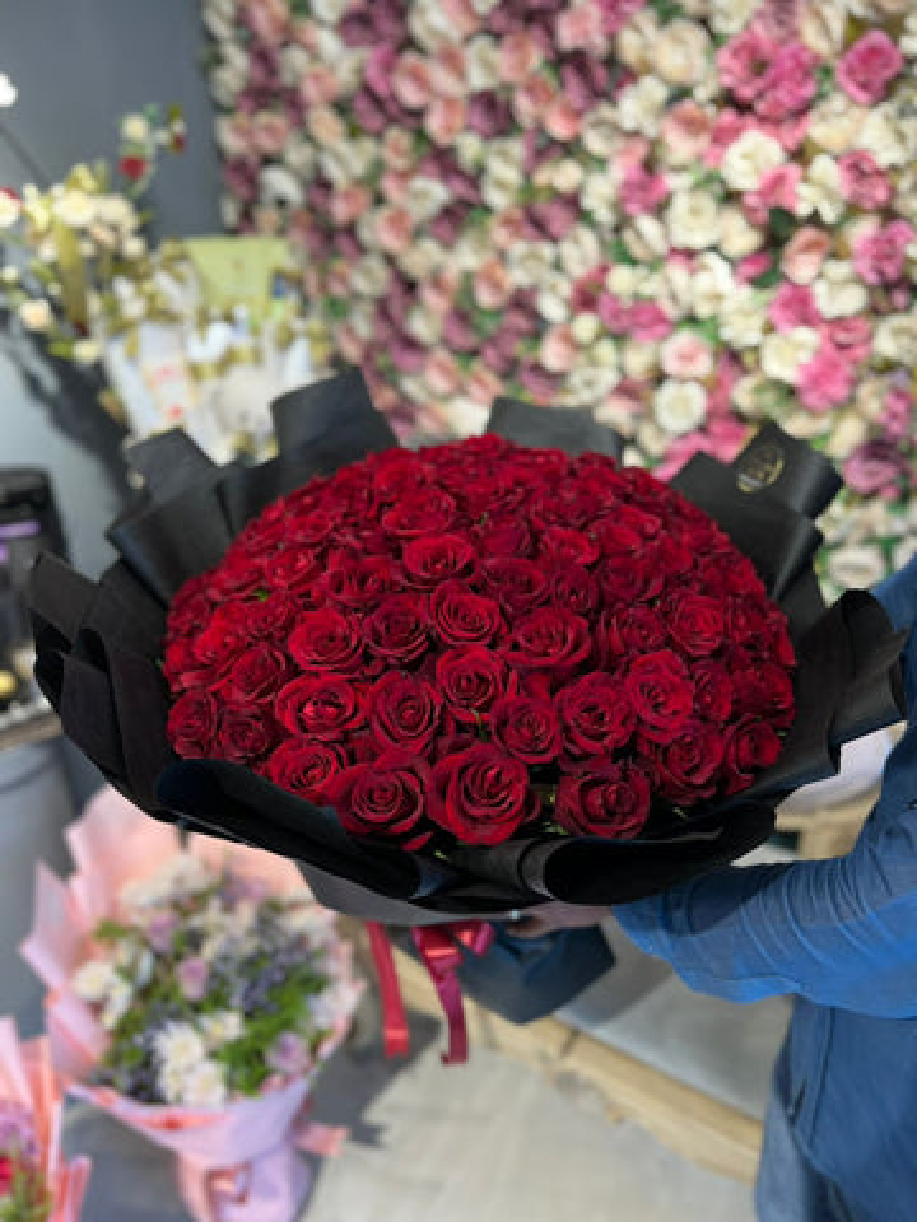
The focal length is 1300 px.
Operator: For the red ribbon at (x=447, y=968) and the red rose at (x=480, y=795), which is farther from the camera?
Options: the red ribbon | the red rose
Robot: the red ribbon
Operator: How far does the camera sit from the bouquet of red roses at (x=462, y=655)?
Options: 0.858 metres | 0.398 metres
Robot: 0.858 metres
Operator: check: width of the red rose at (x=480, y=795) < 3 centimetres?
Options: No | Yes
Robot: No
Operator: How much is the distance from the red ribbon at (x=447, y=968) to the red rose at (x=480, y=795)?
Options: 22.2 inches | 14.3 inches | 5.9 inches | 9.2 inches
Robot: 14.3 inches
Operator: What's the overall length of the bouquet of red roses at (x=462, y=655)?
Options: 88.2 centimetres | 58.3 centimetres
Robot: 58.3 centimetres
